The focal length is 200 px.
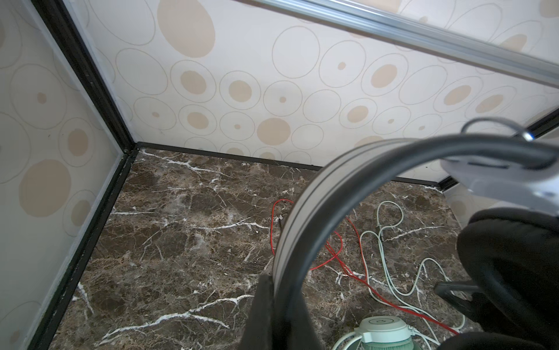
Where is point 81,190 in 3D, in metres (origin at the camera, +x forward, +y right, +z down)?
(0.466, -0.467, 0.033)

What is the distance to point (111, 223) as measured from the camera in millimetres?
461

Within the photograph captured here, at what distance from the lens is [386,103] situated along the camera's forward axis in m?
0.538

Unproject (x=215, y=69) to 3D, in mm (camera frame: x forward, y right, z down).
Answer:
(451, -141, -227)

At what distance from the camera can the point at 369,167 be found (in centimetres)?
6.4

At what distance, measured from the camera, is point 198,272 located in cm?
45.0

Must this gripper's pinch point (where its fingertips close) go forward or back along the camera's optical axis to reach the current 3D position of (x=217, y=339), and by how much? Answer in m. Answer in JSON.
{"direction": "forward", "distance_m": 0.304}

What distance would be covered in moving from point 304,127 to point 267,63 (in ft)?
0.697

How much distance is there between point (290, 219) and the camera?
8.2cm

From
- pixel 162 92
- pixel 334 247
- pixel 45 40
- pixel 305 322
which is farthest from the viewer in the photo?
pixel 334 247

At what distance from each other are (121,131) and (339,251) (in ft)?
2.261

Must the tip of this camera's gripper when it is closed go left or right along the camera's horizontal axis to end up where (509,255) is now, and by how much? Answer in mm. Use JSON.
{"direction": "right", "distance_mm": 128}

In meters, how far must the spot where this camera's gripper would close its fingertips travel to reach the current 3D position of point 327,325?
0.467

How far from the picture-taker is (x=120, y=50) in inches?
16.21

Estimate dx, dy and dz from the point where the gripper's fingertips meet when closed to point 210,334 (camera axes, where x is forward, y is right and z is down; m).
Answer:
(0.304, -0.135, 0.253)

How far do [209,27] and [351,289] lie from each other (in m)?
0.650

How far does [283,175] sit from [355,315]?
40.0 cm

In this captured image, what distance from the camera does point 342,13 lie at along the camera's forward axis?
34.7 centimetres

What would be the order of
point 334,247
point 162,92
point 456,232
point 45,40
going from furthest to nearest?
point 456,232 → point 334,247 → point 162,92 → point 45,40

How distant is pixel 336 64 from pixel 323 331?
0.570 metres

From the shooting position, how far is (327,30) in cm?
39.5

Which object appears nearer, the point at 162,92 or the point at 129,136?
the point at 162,92

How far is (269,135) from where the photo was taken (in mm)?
619

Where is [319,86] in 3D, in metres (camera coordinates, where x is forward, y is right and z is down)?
(0.493, 0.107, -0.209)

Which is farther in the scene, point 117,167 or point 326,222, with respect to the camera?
point 117,167

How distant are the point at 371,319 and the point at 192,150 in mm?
639

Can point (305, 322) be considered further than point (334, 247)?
No
